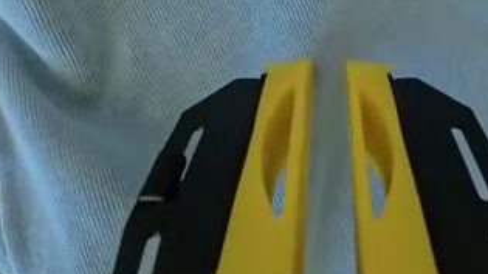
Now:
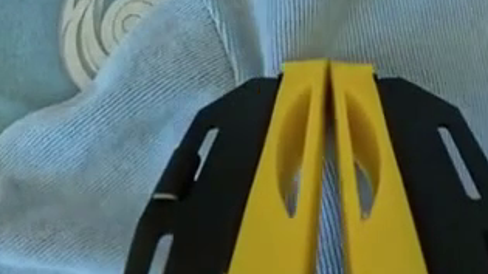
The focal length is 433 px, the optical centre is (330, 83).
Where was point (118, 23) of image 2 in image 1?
out of view
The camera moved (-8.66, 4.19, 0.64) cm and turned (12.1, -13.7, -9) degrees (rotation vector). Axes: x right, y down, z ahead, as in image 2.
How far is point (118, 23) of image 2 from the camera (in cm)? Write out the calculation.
In image 1: out of view, so can't triangulate
Depth: about 20.9 cm
